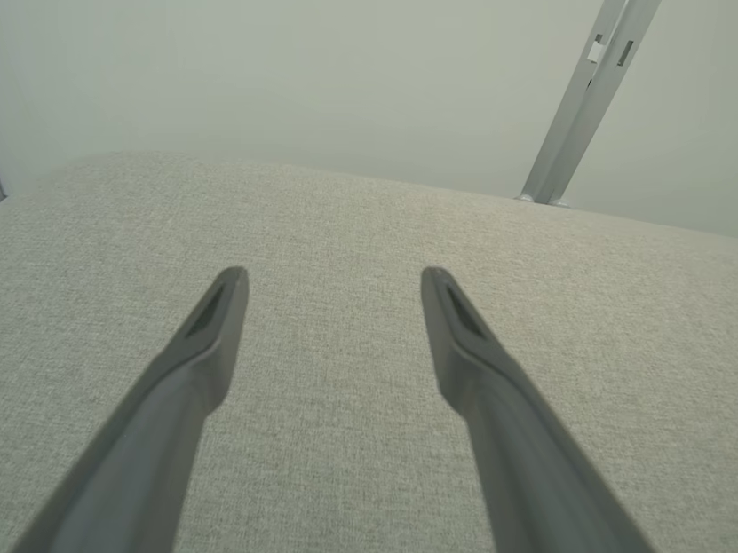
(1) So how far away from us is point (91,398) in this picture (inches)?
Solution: 7.8 in
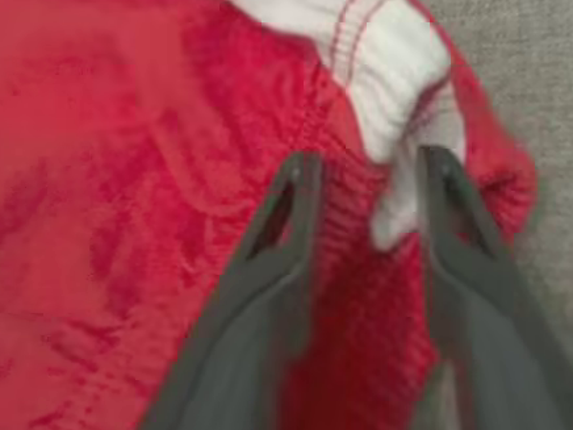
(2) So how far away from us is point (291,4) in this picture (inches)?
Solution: 4.3 in
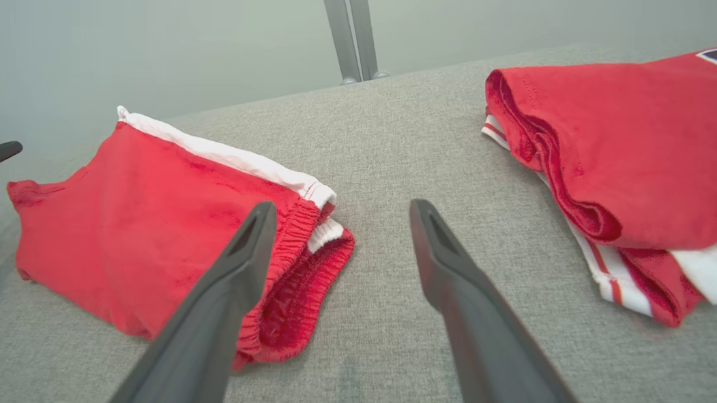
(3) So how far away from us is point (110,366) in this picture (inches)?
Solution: 7.2 in
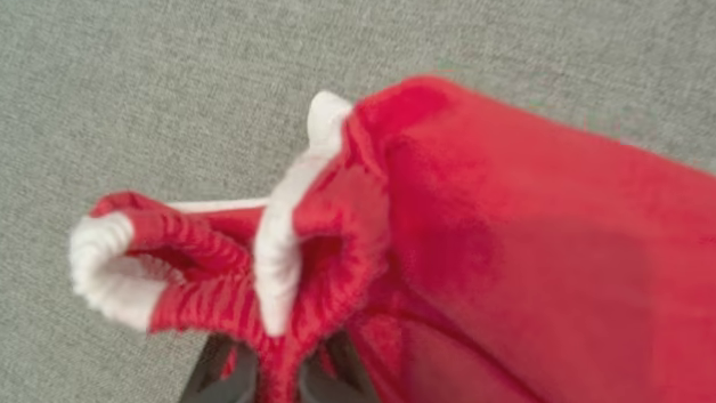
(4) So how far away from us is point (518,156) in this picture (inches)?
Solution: 5.8 in
